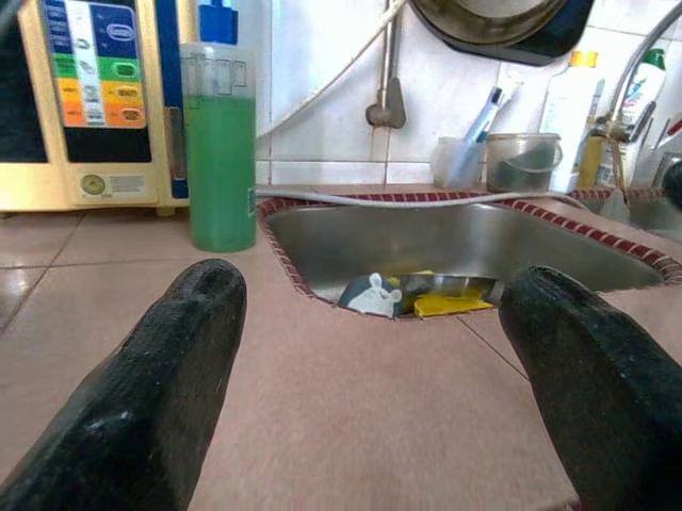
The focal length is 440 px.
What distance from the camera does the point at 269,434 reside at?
0.196 m

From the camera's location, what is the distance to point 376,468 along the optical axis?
0.183 meters

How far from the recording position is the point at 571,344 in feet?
0.251

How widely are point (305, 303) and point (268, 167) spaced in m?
0.358

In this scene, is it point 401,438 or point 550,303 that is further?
point 401,438

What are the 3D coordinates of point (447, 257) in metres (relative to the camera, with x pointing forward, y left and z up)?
(0.678, -0.164, -0.005)

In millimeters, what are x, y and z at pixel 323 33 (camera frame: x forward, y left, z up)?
(583, 26, 300)

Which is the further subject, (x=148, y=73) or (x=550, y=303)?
(x=148, y=73)

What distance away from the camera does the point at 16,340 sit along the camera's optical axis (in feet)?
0.807

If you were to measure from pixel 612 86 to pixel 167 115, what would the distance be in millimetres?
798

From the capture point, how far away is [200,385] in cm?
7.5

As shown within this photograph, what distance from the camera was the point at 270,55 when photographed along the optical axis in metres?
0.569

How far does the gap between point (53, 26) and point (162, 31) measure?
0.260ft

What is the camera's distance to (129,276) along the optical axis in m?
0.327

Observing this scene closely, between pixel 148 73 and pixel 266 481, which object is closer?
pixel 266 481

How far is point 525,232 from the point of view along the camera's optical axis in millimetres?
631

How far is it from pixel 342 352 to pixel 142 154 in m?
0.274

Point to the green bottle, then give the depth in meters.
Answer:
[221, 149], 0.346 meters
